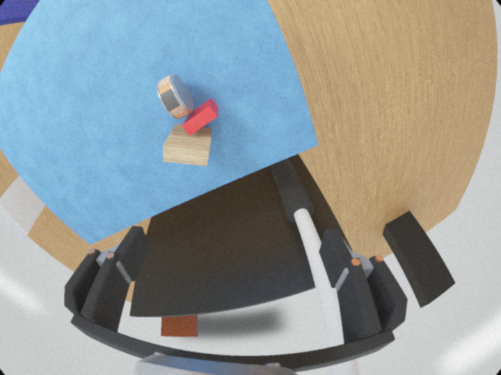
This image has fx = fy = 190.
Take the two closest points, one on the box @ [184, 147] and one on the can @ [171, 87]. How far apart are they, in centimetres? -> 3.1
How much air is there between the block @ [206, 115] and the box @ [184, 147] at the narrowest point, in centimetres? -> 0.5
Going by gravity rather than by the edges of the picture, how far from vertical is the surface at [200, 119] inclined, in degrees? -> 90
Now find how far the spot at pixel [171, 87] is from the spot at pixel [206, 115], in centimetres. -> 8.3
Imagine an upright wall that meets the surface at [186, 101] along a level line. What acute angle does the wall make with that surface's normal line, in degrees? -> 89
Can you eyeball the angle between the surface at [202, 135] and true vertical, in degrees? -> 0
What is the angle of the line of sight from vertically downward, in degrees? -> 40
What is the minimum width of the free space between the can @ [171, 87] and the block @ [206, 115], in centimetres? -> 0.6
